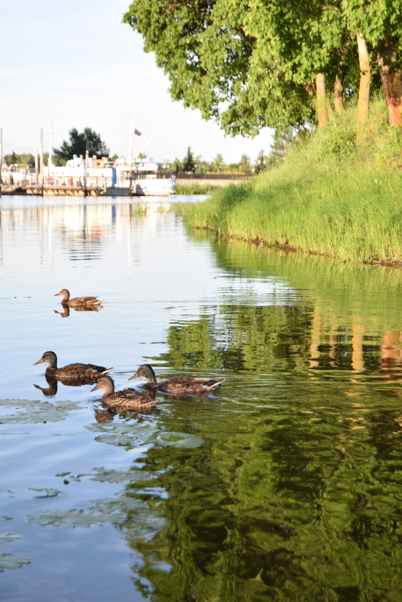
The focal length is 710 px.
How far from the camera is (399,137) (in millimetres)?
24922

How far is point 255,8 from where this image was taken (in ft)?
82.8

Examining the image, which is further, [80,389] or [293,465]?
[80,389]

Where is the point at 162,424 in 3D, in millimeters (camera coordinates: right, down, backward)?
(-368, 1182, -6828)

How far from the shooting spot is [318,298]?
14664mm

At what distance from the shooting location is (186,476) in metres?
5.60

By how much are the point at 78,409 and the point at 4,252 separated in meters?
19.2

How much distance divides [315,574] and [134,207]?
71.5 meters

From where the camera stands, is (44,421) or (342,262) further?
(342,262)

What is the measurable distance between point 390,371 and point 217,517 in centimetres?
431

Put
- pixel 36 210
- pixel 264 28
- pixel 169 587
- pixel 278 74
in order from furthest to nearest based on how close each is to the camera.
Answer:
pixel 36 210 > pixel 278 74 > pixel 264 28 > pixel 169 587

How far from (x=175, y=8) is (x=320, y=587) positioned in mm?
38726

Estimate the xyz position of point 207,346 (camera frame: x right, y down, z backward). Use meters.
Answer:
(0.10, 0.65, -10.21)

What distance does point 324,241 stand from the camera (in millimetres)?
22391

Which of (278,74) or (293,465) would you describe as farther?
(278,74)

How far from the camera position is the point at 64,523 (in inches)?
191

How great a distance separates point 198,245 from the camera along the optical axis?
28.5 metres

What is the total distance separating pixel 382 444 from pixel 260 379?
2204 millimetres

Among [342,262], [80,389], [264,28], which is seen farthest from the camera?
[264,28]

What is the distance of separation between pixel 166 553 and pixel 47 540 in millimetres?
805

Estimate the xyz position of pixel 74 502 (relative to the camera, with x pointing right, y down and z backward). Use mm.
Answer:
(-917, 1465, -5164)

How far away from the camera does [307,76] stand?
28984 mm

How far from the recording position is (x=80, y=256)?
24.2 m
